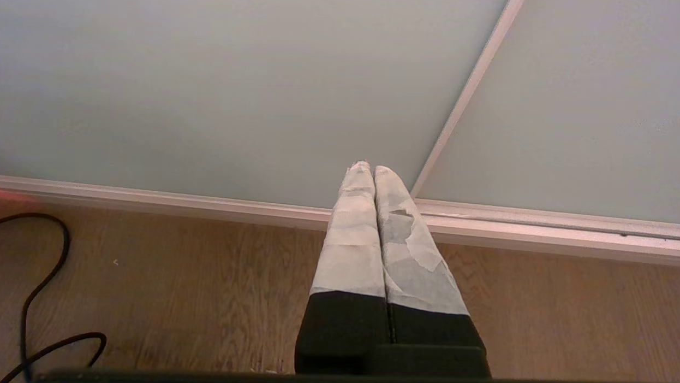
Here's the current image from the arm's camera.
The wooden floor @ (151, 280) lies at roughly 652 mm from the camera.
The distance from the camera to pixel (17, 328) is 606 mm.
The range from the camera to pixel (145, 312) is 627 mm.
